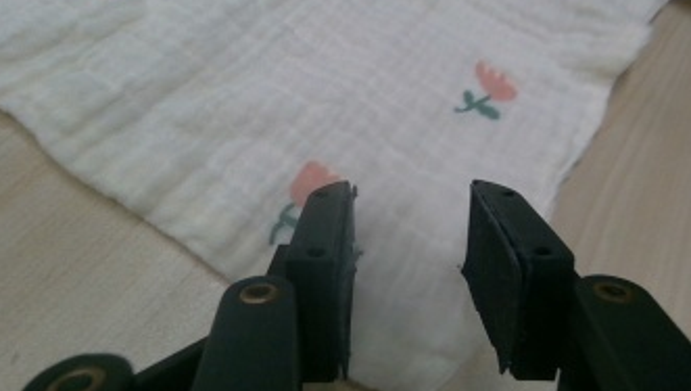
What's the depth to the point at column 220, row 5?
about 154 mm

What distance is the point at column 621, row 19 from the camera at?
about 191 mm

Estimate how far from the lens the point at column 362, row 320 is.
about 116 mm

Quick one: depth of the point at column 17, row 36?
about 135 mm

I need to know if the point at column 15, row 360 is closer than 68 mm to the camera. Yes or no?
no

